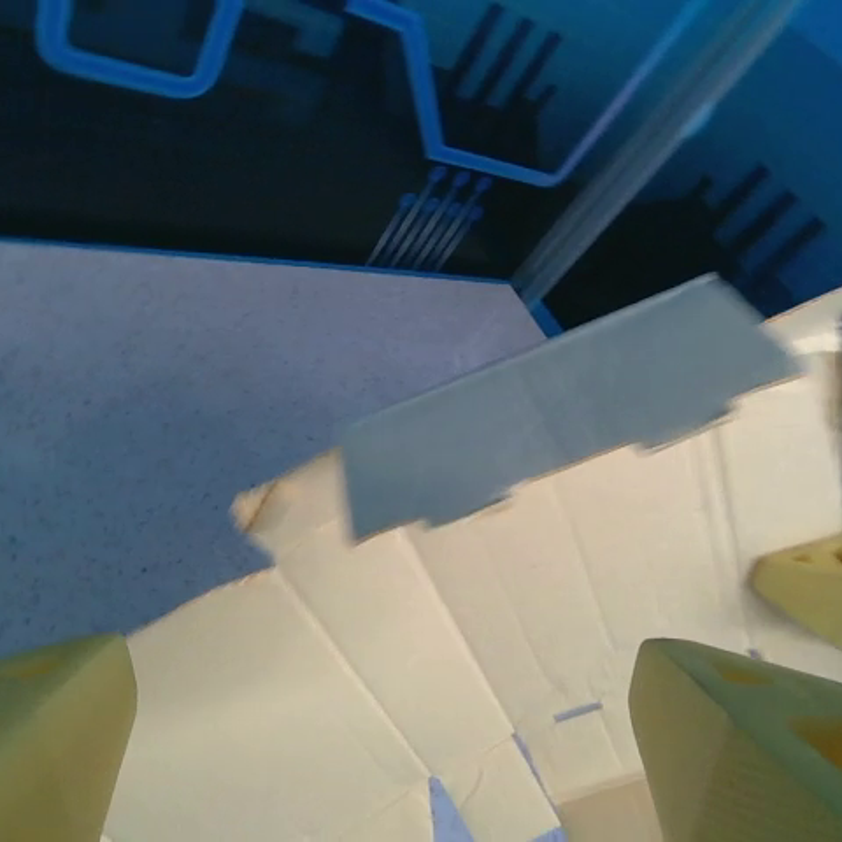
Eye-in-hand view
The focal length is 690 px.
I need to center on the paper box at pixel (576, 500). Shift left or right? Confirmed: right.
how far is the paper box in front of gripper along the direction its pointing
No need to be exact. Roughly 118 millimetres.
